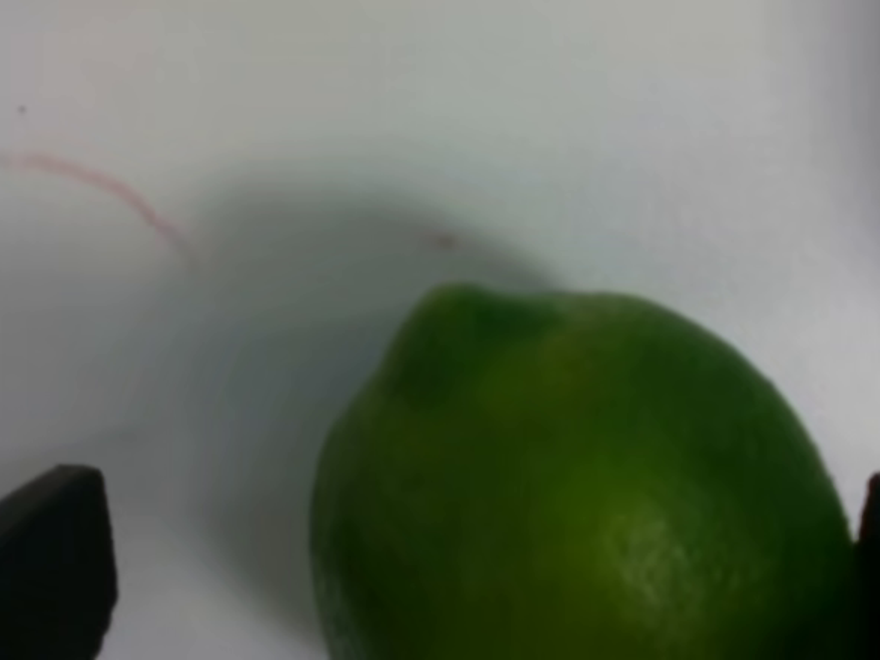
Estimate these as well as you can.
How far off is the lime at [580, 485] from whoever took this picture?
A) 9.0 cm
B) 18.7 cm
A) 9.0 cm
You're looking through the wrist camera. How would you move to aim straight at the lime at [580, 485]?
A) right by 0.9 cm, up by 2.5 cm
B) right by 0.9 cm, down by 2.5 cm
A) right by 0.9 cm, up by 2.5 cm
